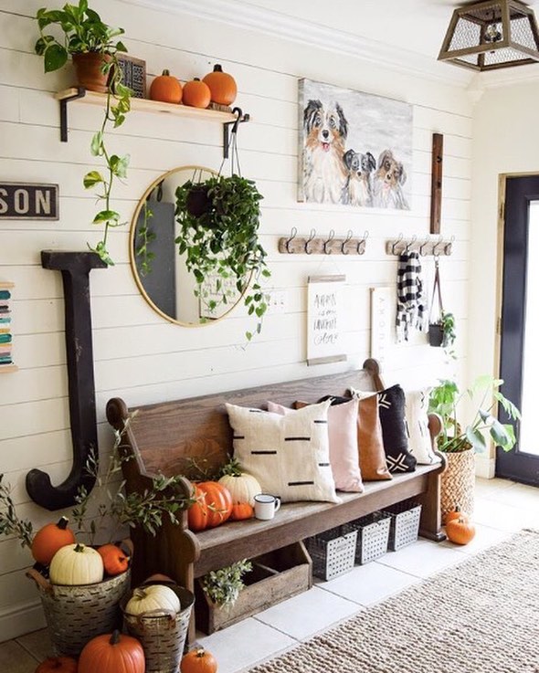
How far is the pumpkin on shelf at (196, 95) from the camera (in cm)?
310.2
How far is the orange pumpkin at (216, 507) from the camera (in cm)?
298.2
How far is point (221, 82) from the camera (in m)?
3.188
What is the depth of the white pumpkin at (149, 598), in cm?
260.7
